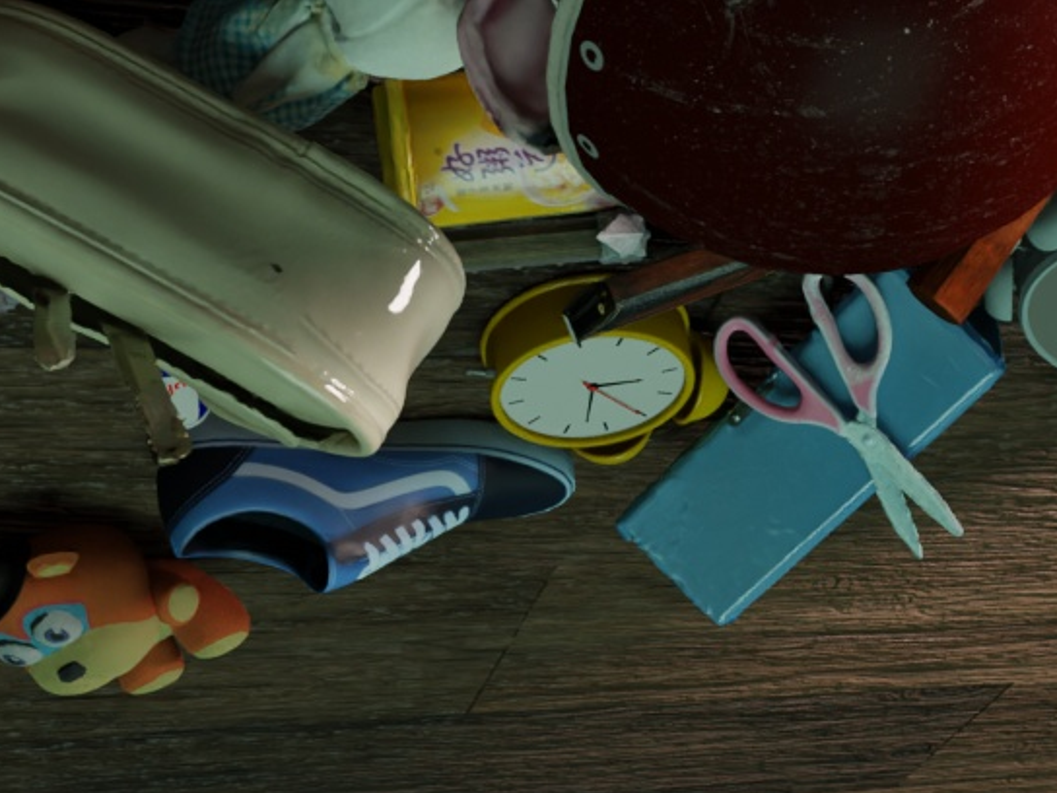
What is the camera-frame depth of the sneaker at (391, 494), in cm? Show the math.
Edges: (157, 491), (572, 494)
True size across the line of sight: about 23.3 cm
Size in pixels = sqrt((572 - 157)^2 + (494 - 491)^2) = 415 px
Focal length: about 1780 px
Distance = focal length * true size / size in pixels = 1780 * 23.3 / 415 = 99.9 cm
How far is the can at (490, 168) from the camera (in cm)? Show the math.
Edges: (373, 88), (616, 205)
True size across the line of sight: about 11.7 cm
Size in pixels = sqrt((616 - 373)^2 + (205 - 88)^2) = 270 px
Distance = focal length * true size / size in pixels = 1780 * 11.7 / 270 = 77.1 cm
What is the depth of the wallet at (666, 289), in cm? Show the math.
Edges: (570, 337), (768, 269)
True size across the line of sight: about 10.3 cm
Size in pixels = sqrt((768 - 570)^2 + (337 - 269)^2) = 209 px
Distance = focal length * true size / size in pixels = 1780 * 10.3 / 209 = 87.7 cm
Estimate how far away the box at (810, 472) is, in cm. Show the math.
Edges: (691, 602), (981, 315)
True size across the line of sight: about 23.4 cm
Size in pixels = sqrt((981 - 691)^2 + (602 - 315)^2) = 408 px
Distance = focal length * true size / size in pixels = 1780 * 23.4 / 408 = 102.1 cm
